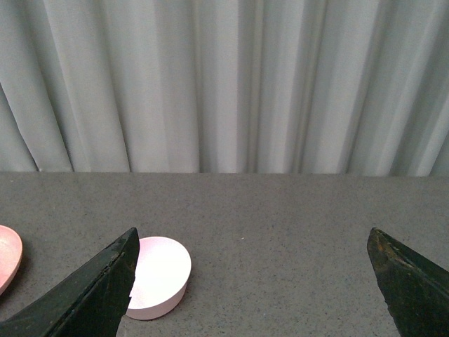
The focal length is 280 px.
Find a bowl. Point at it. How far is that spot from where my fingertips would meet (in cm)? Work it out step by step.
Where the fingertips would meet: at (246, 234), depth ≈ 10.0 cm
Bowl: at (160, 276), depth ≈ 43.1 cm
Ahead = object depth − fingertip depth = 43.1 − 10.0 = 33.1 cm
Right of the fingertips ≈ -10.8 cm
Down from the fingertips ≈ 13.9 cm
Distance = √(ahead² + right² + down²) = √(33.1² + (-10.8)² + 13.9²) = 37.5 cm
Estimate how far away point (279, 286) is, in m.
0.417
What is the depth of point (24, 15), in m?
0.535
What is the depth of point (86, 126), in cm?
63.0
